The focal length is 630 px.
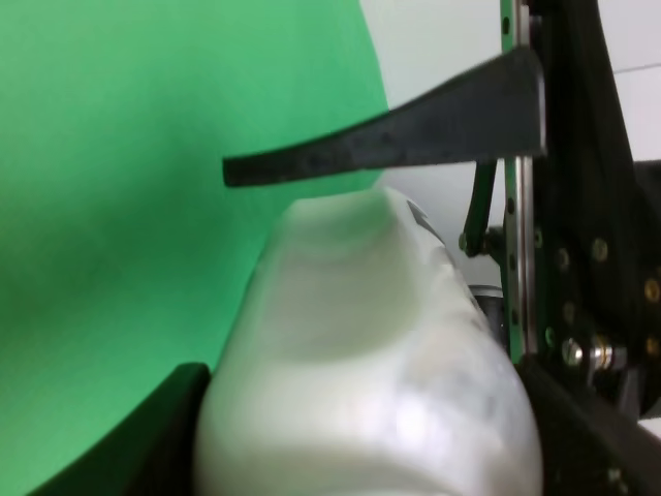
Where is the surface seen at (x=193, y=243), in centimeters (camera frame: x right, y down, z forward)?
(-9.4, -0.1, 43.3)

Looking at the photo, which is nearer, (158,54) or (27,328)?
(27,328)

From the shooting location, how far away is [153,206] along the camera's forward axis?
402 millimetres

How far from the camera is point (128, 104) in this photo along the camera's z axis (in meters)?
0.39

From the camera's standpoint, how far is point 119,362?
14.65 inches

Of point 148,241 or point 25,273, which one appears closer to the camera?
point 25,273

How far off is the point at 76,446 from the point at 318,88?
1.241ft

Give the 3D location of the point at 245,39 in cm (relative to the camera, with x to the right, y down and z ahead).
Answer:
(-6.6, -16.2, 49.9)

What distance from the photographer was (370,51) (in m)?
0.69

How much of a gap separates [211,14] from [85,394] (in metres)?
0.28

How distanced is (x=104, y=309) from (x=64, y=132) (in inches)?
4.00

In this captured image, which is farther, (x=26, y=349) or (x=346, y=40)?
(x=346, y=40)

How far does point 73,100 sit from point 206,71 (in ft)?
0.40

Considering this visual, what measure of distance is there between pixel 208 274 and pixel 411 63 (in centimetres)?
37.7

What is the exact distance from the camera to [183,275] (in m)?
0.42

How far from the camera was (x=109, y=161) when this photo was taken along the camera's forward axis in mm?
374

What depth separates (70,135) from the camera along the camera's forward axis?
0.35m

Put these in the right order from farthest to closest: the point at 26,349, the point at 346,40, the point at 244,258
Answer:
1. the point at 346,40
2. the point at 244,258
3. the point at 26,349

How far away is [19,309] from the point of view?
320 mm

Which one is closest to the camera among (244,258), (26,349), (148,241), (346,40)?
(26,349)

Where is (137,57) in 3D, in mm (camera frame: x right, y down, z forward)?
(-121, -118, 399)

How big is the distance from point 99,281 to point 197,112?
0.478ft

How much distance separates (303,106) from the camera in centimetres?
56.7
